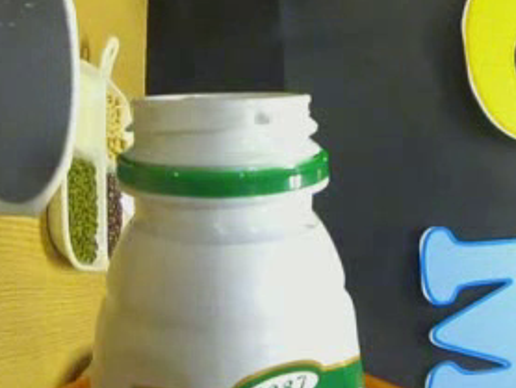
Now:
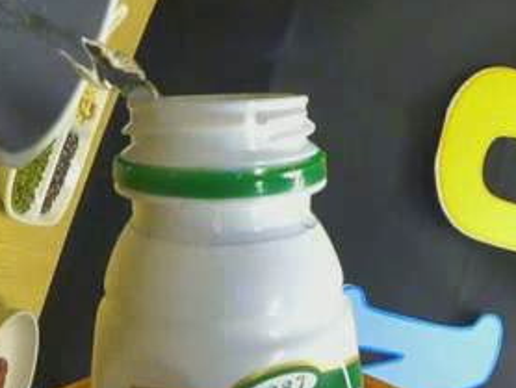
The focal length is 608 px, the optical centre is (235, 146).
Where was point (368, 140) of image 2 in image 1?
[396, 82]
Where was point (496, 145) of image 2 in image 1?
out of view
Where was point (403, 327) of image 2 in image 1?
[499, 251]
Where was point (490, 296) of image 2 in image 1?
out of view
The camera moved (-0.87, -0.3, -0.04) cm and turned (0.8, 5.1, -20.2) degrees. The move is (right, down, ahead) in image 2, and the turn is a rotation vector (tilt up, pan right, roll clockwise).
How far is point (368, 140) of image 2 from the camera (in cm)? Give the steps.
Same point in image 1: (396, 82)
Lens distortion: too large to triangulate
Depth ≈ 74.0 cm
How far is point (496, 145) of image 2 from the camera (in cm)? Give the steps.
Same point in image 1: out of view, so can't triangulate
Depth ≈ 74.8 cm
